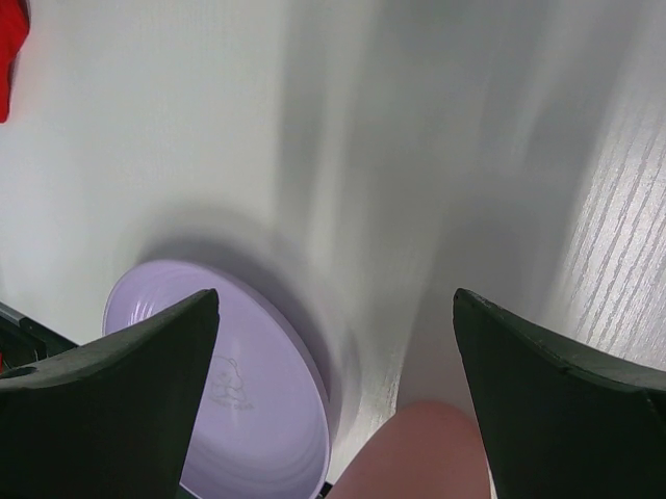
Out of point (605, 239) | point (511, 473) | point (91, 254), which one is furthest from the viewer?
point (91, 254)

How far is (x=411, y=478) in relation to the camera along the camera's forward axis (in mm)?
168

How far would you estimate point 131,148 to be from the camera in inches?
10.98

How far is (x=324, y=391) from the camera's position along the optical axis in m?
0.236

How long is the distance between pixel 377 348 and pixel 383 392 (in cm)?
2.9

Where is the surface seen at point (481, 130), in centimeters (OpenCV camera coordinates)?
(6.2, -4.9, 17.8)

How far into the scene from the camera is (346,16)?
19.1cm

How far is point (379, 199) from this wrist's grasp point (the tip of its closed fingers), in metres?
0.074

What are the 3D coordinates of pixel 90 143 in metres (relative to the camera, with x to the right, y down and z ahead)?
(-0.183, -0.073, 0.298)

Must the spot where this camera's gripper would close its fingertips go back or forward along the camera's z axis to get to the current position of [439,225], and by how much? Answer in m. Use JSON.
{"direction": "forward", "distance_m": 0.048}

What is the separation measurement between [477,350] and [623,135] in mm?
105

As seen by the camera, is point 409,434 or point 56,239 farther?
point 56,239

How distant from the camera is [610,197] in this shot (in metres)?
0.164

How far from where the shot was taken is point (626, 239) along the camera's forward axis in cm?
16.5

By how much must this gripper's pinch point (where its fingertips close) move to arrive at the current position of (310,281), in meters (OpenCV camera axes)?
(-0.015, 0.005, 0.091)

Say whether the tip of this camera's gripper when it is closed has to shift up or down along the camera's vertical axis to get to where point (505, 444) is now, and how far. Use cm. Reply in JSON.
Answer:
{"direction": "down", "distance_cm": 3.5}

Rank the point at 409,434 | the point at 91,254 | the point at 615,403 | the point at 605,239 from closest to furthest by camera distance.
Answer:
the point at 615,403 < the point at 605,239 < the point at 409,434 < the point at 91,254

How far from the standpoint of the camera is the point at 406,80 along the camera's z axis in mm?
187

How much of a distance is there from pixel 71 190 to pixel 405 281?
27.9 cm

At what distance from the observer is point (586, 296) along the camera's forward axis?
17.7cm

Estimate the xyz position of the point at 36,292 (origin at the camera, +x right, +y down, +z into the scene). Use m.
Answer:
(-0.295, 0.049, 0.392)

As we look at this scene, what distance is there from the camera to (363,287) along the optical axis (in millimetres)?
225

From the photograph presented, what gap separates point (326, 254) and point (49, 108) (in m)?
0.251

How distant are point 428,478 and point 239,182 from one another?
0.183m

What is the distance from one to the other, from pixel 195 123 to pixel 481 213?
6.87 inches

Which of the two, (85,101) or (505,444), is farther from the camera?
(85,101)

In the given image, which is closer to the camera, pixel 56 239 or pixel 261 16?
pixel 261 16
